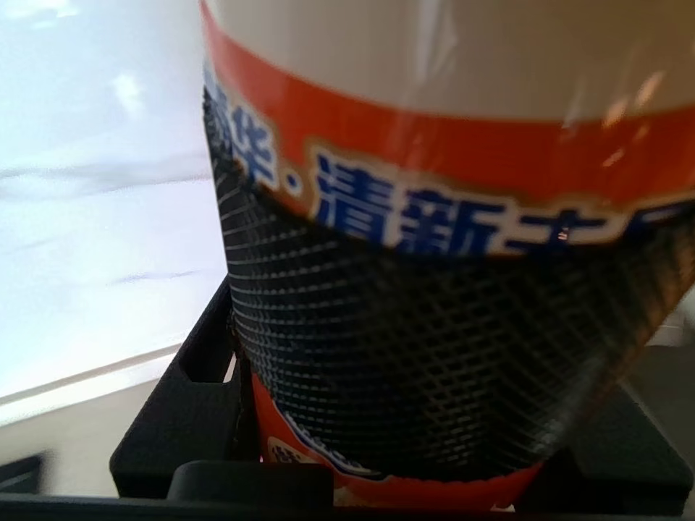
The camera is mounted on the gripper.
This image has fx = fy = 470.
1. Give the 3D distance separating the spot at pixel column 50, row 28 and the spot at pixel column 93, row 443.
The estimated distance from the spot at pixel column 93, row 443 to the spot at pixel column 50, row 28 is 46.4 centimeters.
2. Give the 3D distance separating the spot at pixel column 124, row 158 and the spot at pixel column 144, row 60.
The estimated distance from the spot at pixel column 144, row 60 to the spot at pixel column 124, row 158 is 8.7 centimeters.
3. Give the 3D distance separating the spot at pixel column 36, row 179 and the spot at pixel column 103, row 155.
The estimated distance from the spot at pixel column 103, row 155 to the spot at pixel column 36, row 179 is 5.9 centimeters.
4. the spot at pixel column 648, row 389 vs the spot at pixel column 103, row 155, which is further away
Comparing the spot at pixel column 103, row 155 and the spot at pixel column 648, row 389, the more distant object is the spot at pixel column 648, row 389.
